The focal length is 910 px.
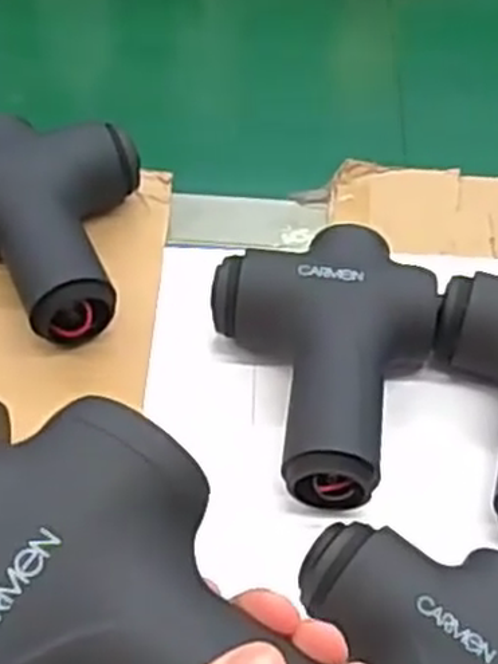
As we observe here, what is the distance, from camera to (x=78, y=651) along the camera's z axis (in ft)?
0.671

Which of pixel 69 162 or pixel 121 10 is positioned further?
pixel 121 10

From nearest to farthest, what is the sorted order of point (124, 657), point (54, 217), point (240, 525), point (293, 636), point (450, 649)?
point (124, 657) → point (293, 636) → point (450, 649) → point (240, 525) → point (54, 217)

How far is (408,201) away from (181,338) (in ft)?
0.559

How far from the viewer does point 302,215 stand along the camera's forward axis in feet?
1.765

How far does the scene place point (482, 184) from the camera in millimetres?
557

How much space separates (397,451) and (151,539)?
9.46 inches

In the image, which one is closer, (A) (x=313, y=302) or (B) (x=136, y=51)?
(A) (x=313, y=302)

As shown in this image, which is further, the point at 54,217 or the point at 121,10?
the point at 121,10

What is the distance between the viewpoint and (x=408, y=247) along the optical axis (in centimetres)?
52.5

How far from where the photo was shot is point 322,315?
0.425 m

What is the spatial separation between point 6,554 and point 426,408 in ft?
0.928

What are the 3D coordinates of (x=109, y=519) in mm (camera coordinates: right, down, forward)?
(-33, 45, 224)

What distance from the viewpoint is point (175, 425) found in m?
0.440

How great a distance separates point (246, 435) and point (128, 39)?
512 millimetres

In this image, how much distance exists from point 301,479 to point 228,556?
0.045m

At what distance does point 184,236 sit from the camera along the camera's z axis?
52.6cm

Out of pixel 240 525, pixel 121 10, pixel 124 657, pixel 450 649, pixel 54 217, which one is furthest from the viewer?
pixel 121 10

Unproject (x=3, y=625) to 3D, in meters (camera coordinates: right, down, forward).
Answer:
(-0.054, 0.064, 0.209)

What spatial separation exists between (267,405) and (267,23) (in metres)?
0.471

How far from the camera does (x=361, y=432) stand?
0.396m

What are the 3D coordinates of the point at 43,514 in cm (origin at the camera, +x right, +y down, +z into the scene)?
(-4.8, 4.3, 22.2)

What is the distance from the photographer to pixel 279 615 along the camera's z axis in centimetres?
23.3
